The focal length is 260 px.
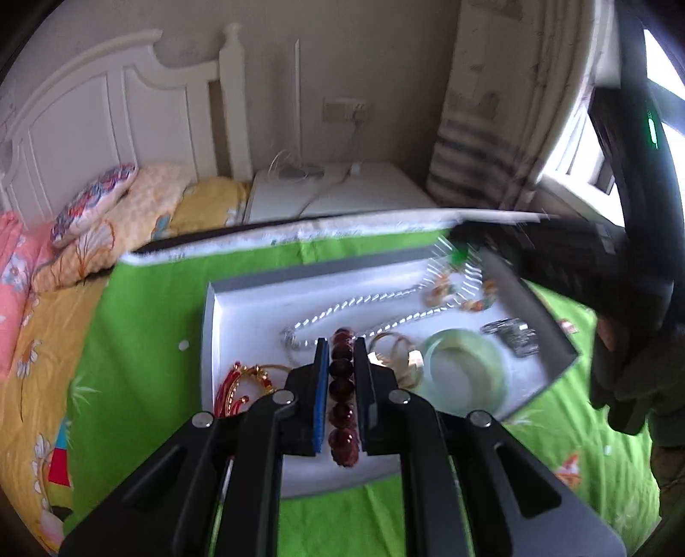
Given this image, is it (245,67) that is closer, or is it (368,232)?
(368,232)

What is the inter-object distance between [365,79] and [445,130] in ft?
1.100

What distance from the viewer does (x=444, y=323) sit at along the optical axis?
8.54 inches

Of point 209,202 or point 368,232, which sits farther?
point 209,202

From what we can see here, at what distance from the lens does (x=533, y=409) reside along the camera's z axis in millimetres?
154

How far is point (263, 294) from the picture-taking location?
0.722 feet

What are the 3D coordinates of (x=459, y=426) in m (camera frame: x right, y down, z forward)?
(0.036, 0.044, 0.066)

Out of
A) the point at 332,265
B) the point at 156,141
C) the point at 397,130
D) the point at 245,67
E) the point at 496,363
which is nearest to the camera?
the point at 496,363

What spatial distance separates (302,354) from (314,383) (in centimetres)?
10.7

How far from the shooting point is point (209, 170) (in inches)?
31.05

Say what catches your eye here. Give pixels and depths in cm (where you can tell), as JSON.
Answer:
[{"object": "bedsheet", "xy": [26, 402]}, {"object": "silver twisted chain", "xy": [348, 303]}, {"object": "bright green cloth", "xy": [141, 317], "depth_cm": 20.3}, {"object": "pale green bangle", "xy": [465, 372]}, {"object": "tray", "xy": [214, 325], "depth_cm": 19.0}]

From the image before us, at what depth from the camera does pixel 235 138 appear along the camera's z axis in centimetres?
73.0

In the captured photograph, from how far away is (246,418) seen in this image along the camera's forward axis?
64mm

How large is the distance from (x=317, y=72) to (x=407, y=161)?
0.497 meters

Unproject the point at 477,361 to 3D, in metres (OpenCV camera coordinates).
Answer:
(0.109, 0.063, 0.185)

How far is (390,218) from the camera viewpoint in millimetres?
341

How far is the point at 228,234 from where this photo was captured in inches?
12.01

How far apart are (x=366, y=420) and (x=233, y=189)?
832 mm
